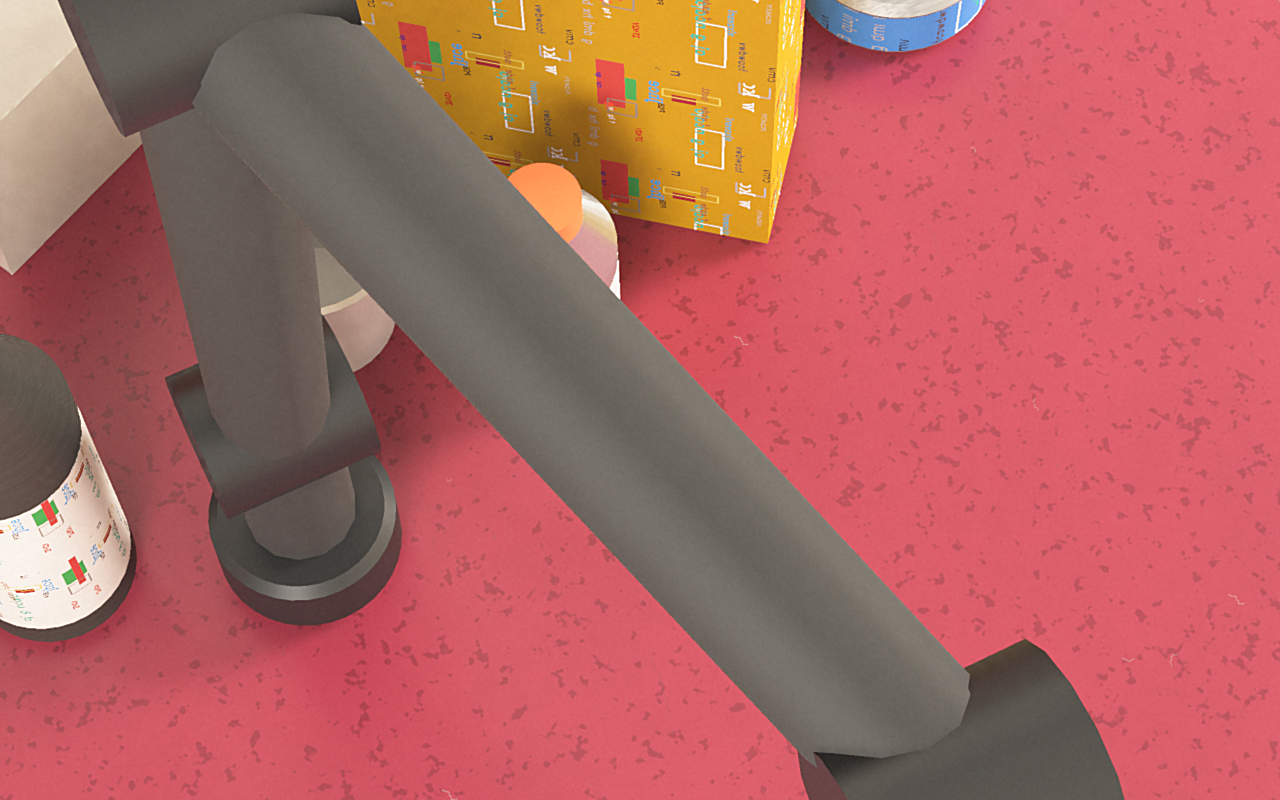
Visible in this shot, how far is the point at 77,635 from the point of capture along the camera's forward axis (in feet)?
3.859

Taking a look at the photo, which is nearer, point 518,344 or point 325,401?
point 518,344

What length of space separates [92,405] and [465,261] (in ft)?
1.843

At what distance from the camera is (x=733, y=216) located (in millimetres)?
1230

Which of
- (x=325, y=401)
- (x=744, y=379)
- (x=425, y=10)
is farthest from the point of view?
(x=744, y=379)

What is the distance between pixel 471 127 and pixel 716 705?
0.249m

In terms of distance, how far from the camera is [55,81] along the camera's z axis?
1.179 meters

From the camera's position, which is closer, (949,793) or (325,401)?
(949,793)

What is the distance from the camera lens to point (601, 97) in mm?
1168

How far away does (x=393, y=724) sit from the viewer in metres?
1.161

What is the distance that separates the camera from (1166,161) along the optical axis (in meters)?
1.259

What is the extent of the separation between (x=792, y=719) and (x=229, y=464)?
39.6 cm

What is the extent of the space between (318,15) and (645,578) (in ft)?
0.488

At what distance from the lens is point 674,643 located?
46.18 inches

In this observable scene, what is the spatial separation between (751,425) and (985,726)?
0.517 metres

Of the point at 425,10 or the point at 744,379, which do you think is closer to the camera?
the point at 425,10

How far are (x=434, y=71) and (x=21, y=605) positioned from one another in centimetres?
25.7

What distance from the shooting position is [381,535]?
1.157 metres

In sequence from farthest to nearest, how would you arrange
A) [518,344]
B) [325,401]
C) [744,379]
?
[744,379]
[325,401]
[518,344]

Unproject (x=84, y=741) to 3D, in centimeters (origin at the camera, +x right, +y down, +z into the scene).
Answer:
(-21.1, 13.0, 115.9)

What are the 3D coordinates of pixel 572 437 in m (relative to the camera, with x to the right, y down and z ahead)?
(-0.015, 0.009, 0.692)

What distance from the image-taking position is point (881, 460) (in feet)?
3.950

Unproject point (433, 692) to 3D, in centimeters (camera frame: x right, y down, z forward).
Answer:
(-7.9, 11.2, 116.6)
